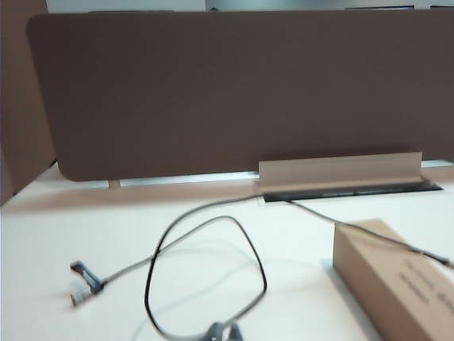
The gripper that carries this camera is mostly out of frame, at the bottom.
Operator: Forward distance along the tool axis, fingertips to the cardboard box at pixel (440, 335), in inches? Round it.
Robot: Around 5 in forward.
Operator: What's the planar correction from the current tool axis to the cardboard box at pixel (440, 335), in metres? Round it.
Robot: Move the gripper 0.15 m to the right and 0.17 m down.
